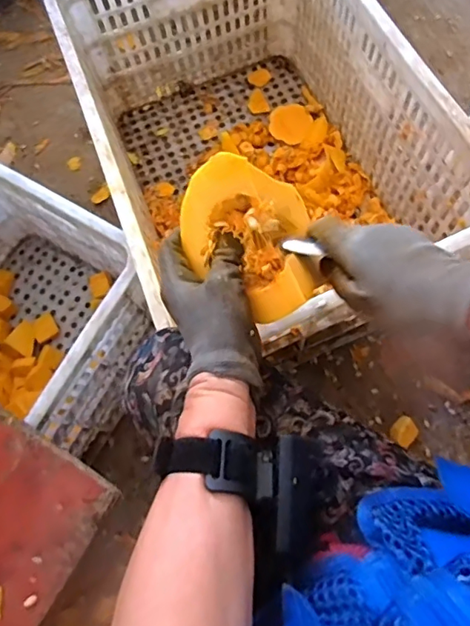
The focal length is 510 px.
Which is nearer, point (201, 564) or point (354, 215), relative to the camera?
point (201, 564)

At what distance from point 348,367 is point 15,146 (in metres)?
0.718

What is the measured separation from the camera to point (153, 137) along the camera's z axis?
0.909 meters

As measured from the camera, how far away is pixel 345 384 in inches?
31.20

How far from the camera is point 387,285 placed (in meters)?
0.350

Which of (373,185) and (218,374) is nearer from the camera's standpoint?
(218,374)

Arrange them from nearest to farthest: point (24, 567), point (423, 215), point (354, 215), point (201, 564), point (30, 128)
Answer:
point (201, 564) → point (24, 567) → point (423, 215) → point (354, 215) → point (30, 128)

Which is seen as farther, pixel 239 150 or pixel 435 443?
pixel 239 150

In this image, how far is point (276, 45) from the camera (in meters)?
0.928

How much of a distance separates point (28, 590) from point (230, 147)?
0.681 metres

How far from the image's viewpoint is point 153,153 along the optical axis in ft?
2.959

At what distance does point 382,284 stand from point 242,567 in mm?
191

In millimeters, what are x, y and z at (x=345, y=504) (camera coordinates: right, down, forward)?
(78, 130, 390)

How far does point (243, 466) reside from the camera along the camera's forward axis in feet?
1.091

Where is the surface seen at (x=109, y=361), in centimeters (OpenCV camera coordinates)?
(-15.9, 5.6, 67.1)

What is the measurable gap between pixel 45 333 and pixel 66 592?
0.345 m

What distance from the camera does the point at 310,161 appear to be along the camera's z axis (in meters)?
0.854

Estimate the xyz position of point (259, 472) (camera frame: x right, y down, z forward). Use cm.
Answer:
(1.6, 9.8, 35.1)

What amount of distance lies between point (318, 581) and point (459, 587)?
133mm

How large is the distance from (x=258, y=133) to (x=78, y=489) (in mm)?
640

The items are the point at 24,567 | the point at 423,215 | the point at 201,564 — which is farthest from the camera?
the point at 423,215

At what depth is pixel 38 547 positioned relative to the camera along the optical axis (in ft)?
1.680

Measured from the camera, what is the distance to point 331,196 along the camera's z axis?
2.732 feet
